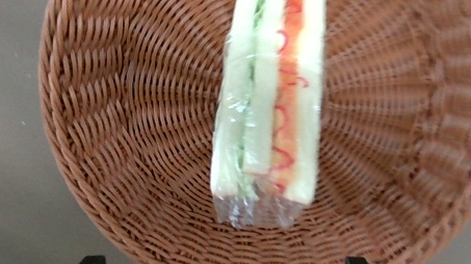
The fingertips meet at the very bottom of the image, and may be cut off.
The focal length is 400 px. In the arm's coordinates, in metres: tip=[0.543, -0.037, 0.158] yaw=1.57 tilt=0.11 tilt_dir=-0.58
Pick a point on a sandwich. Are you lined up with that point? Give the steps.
Sandwich: at (270, 98)
Where the gripper would land: (236, 230)
Error right in the image: about 0.016 m
Error up in the image: about 0.058 m
Image right, in the arm's axes = (cos(yaw), sin(yaw)) = (cos(1.57), sin(1.57)) = (0.001, 1.000)
Image up, in the arm's axes = (-sin(yaw), cos(yaw)) = (-1.000, 0.001)
Move = error right * image right + error up * image up = 0.016 * (0.001, 1.000) + 0.058 * (-1.000, 0.001) = (-0.058, 0.016) m
Target = tip + move = (0.543, -0.037) + (-0.058, 0.016) = (0.485, -0.021) m
Distance to move = sqrt((-0.058)^2 + 0.016^2) = 0.060 m
Lined up (within 0.02 m)? 0.060 >= 0.02, so no
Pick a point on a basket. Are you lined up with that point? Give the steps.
Basket: at (131, 87)
Where the gripper would land: (236, 230)
Error right in the image: about -0.087 m
Error up in the image: about 0.051 m
Image right, in the arm's axes = (cos(yaw), sin(yaw)) = (cos(1.57), sin(1.57)) = (0.001, 1.000)
Image up, in the arm's axes = (-sin(yaw), cos(yaw)) = (-1.000, 0.001)
Move = error right * image right + error up * image up = -0.087 * (0.001, 1.000) + 0.051 * (-1.000, 0.001) = (-0.051, -0.087) m
Target = tip + move = (0.543, -0.037) + (-0.051, -0.087) = (0.492, -0.124) m
Distance to move = sqrt((-0.051)^2 + (-0.087)^2) = 0.101 m
Lined up (within 0.02 m)? 0.101 >= 0.02, so no
